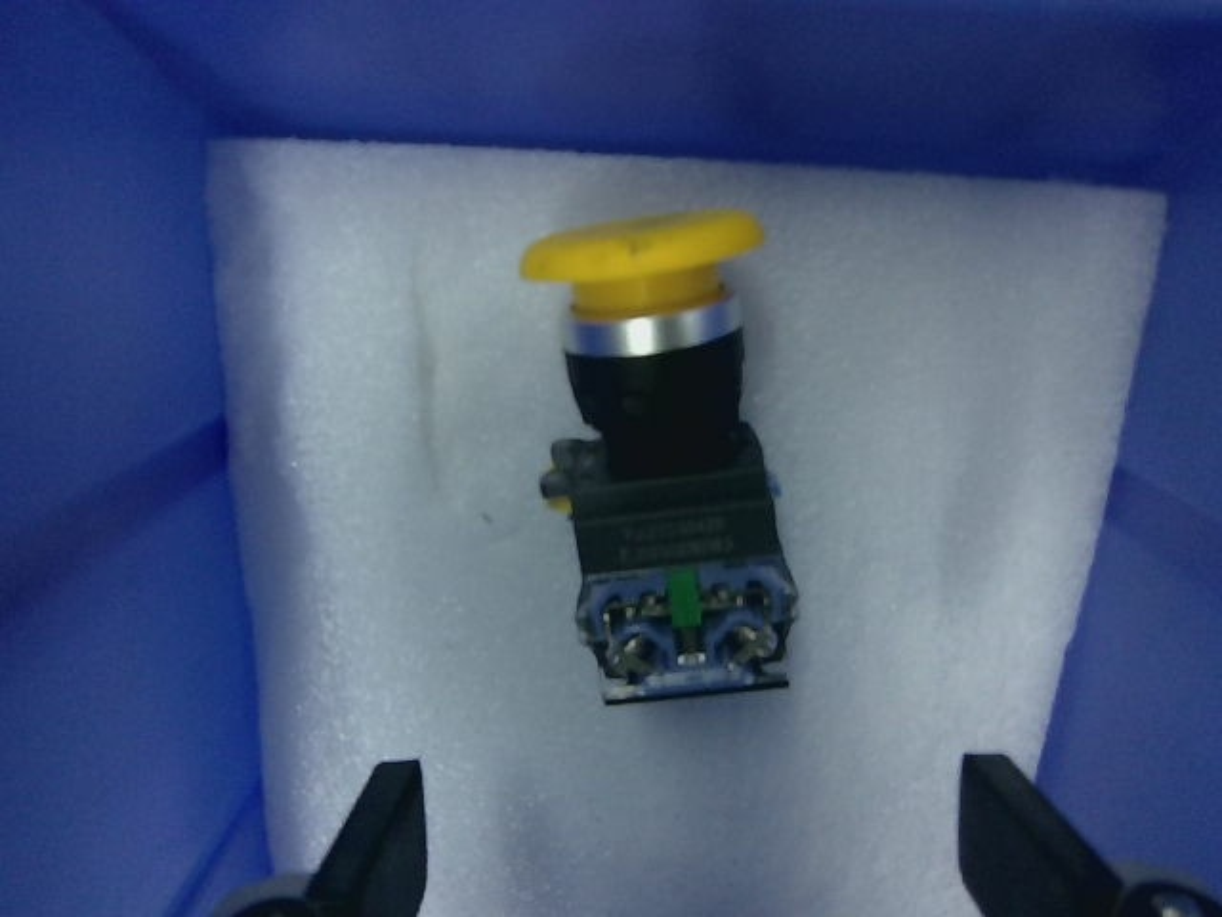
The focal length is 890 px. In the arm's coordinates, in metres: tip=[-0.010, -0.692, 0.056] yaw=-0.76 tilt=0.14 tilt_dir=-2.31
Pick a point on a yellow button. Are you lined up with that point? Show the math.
Yellow button: pixel (652, 266)
Going straight down, the gripper lands at: (674, 699)
Error right in the image ≈ -0.005 m
Error up in the image ≈ 0.090 m
Image right, in the arm's axes = (cos(yaw), sin(yaw)) = (cos(-0.76), sin(-0.76)) = (0.725, -0.689)
Image up, in the arm's axes = (-sin(yaw), cos(yaw)) = (0.689, 0.725)
Move = error right × image right + error up × image up = -0.005 × (0.725, -0.689) + 0.090 × (0.689, 0.725) = (0.058, 0.069) m
Target = tip + move = (-0.010, -0.692) + (0.058, 0.069) = (0.048, -0.623) m
Length of the move = √(0.058² + 0.069²) = 0.090 m
Lined up (within 0.02 m)? 0.090 ≥ 0.02, so no
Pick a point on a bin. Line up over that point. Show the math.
Bin: pixel (128, 725)
Going straight down, the gripper lands at: (674, 699)
Error right in the image ≈ -0.095 m
Error up in the image ≈ 0.016 m, ignoring height (the point only appears below the landing spot because of the viewpoint)
Image right, in the arm's axes = (cos(yaw), sin(yaw)) = (cos(-0.76), sin(-0.76)) = (0.725, -0.689)
Image up, in the arm's axes = (-sin(yaw), cos(yaw)) = (0.689, 0.725)
Move = error right × image right + error up × image up = -0.095 × (0.725, -0.689) + 0.016 × (0.689, 0.725) = (-0.058, 0.077) m
Target = tip + move = (-0.010, -0.692) + (-0.058, 0.077) = (-0.068, -0.615) m
Length of the move = √((-0.058)² + 0.077²) = 0.096 m
Lined up already (within 0.02 m)? 0.096 ≥ 0.02, so no
